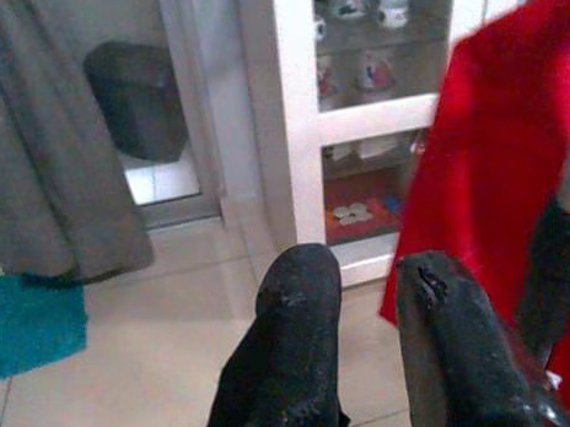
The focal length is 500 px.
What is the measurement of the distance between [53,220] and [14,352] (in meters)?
0.286

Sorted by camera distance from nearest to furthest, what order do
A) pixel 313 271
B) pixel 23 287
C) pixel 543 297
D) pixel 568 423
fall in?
1. pixel 568 423
2. pixel 313 271
3. pixel 543 297
4. pixel 23 287

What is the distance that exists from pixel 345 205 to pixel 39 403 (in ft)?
2.376

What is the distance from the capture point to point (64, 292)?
119.0 cm

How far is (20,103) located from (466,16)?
2.585 ft

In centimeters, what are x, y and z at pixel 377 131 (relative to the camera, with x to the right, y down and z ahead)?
(16.9, -14.8, 90.6)

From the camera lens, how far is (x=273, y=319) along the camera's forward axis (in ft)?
0.238

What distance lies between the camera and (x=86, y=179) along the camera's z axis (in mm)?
1040

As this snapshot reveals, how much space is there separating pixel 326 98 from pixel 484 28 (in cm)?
61.6

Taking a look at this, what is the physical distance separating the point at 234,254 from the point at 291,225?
29.9cm

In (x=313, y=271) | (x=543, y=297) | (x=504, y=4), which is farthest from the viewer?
(x=504, y=4)

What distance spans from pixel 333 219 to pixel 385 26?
44.6cm

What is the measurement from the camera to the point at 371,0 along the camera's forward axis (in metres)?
0.878

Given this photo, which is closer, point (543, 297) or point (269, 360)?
point (269, 360)

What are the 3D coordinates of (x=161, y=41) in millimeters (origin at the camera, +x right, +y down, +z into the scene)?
(-276, -390, 1182)

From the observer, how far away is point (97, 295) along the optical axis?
1175 mm

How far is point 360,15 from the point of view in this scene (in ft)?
2.892

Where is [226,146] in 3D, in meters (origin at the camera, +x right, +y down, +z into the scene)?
(-0.138, -0.161, 1.244)

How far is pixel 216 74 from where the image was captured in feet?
3.707

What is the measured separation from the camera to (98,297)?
1172mm

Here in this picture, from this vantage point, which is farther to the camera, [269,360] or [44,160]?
[44,160]

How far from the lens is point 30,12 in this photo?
0.889m

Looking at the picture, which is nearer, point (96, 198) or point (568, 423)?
point (568, 423)
